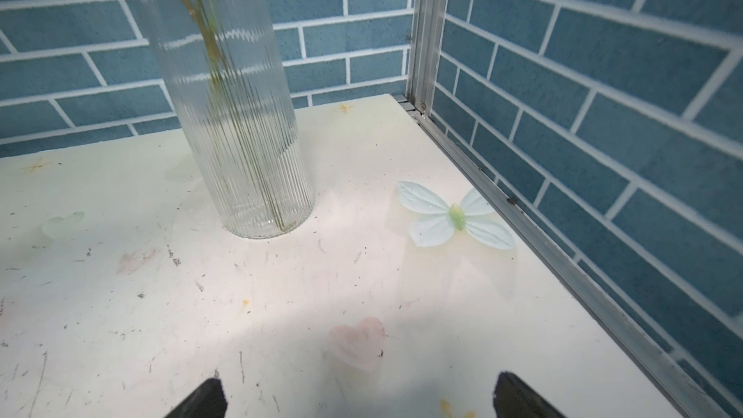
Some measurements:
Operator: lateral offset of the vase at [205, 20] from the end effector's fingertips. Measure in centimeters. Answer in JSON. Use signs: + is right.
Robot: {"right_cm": -7.9}
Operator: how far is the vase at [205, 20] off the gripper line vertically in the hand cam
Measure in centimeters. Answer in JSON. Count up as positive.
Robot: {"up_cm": 11.4}
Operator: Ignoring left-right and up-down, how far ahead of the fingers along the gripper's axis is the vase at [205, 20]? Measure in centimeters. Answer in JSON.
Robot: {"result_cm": 11.4}
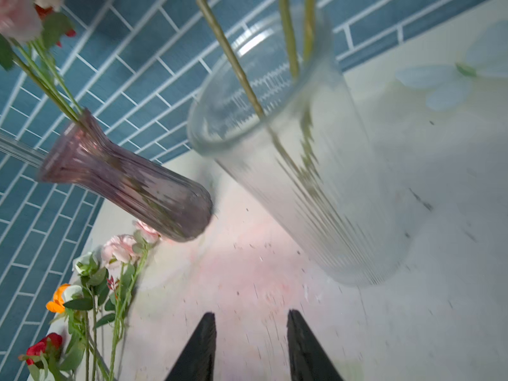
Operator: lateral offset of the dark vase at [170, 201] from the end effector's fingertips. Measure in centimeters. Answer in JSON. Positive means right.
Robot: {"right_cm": -11.7}
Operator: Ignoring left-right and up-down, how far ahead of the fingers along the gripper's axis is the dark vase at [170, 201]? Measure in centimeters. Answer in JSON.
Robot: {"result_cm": 22.6}
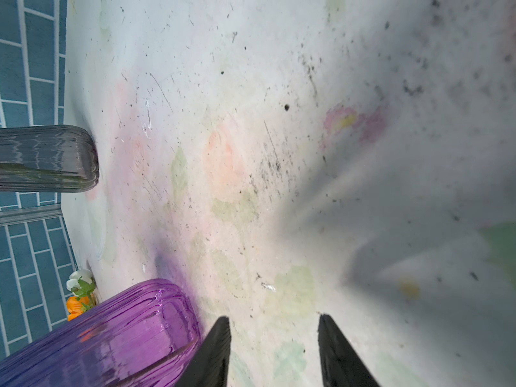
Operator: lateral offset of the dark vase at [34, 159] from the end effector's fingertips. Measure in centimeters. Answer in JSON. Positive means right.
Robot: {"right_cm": -35.3}
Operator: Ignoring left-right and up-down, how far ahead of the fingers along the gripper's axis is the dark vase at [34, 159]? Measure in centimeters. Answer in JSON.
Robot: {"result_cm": 25.2}
